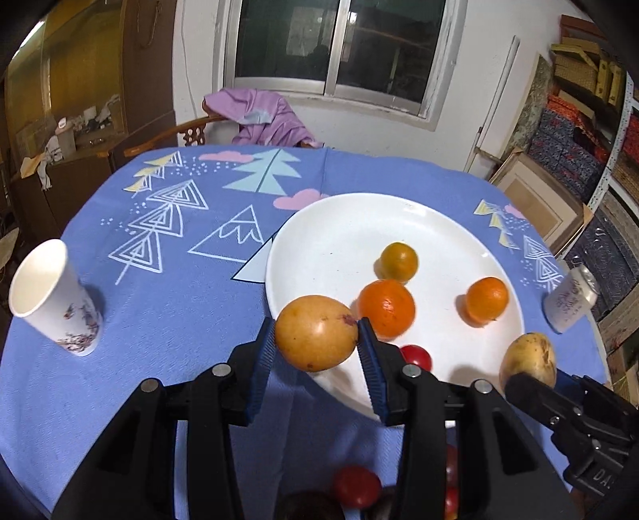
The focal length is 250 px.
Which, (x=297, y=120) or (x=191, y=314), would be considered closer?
(x=191, y=314)

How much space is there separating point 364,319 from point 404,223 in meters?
0.20

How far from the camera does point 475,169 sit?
119.5 cm

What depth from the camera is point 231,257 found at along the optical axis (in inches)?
9.16

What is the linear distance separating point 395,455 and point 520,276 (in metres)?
0.32

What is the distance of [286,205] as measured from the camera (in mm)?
296

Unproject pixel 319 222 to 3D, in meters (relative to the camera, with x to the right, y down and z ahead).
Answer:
(0.004, -0.042, 0.249)

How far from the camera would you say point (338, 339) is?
0.10 metres

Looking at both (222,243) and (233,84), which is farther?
(233,84)

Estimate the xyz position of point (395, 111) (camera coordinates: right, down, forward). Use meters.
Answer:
(0.426, -0.803, 1.075)

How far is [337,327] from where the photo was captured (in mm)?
105

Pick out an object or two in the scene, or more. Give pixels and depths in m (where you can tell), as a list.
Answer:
- red fruit (416, 356): 0.147 m
- yellow-orange round fruit (316, 332): 0.103 m
- purple garment (264, 116): 0.783 m
- blue patterned tablecloth (180, 304): 0.189 m
- white plate (344, 228): 0.264 m
- paper cup (56, 300)

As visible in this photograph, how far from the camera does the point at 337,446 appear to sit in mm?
132

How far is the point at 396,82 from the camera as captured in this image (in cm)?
100.4

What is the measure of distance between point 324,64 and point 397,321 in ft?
4.34

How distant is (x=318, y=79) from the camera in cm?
101.9

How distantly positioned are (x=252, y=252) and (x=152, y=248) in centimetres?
11.6

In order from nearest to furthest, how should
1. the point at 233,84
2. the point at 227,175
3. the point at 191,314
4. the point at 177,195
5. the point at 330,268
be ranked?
1. the point at 191,314
2. the point at 330,268
3. the point at 177,195
4. the point at 227,175
5. the point at 233,84
